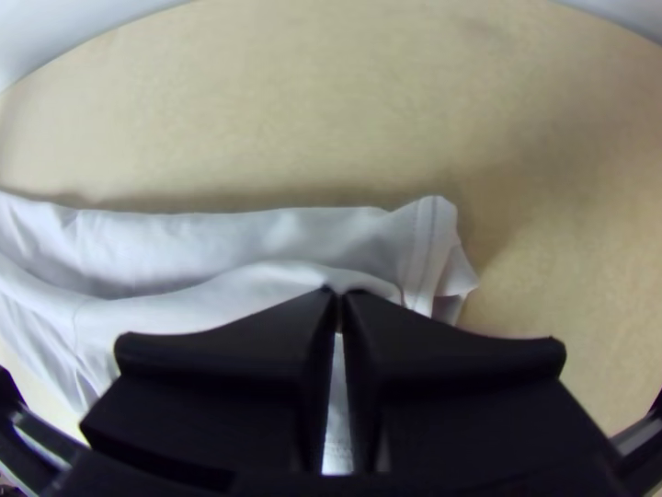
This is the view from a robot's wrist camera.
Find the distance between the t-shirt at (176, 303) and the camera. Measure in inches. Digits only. 5.7
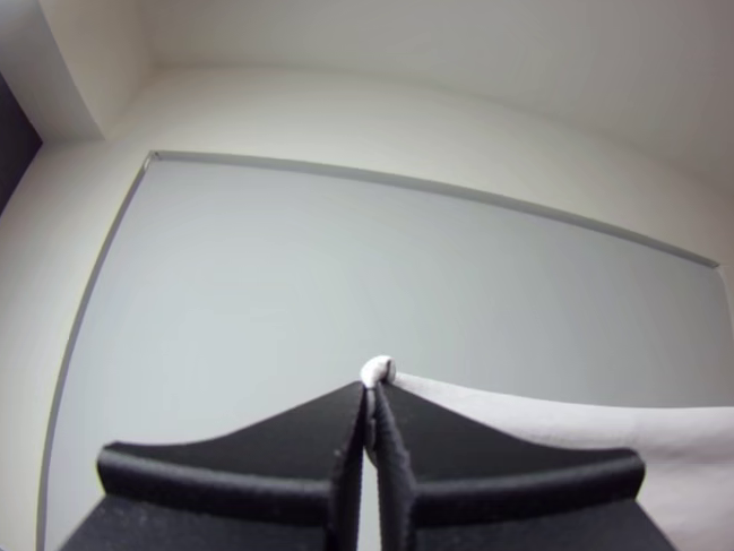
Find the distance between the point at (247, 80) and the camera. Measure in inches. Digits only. 42.2
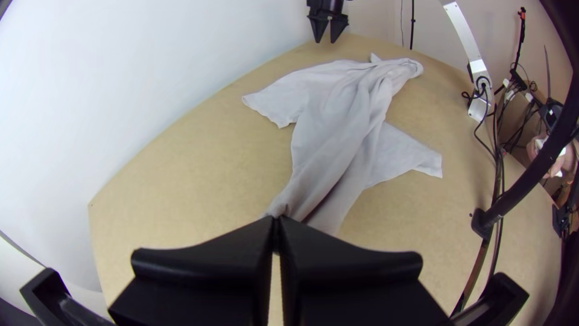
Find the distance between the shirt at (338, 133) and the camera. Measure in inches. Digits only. 14.4
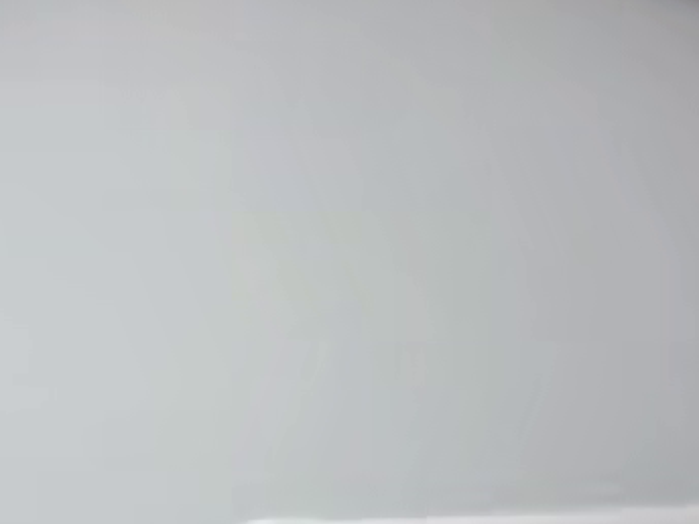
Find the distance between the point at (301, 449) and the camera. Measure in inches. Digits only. 19.0
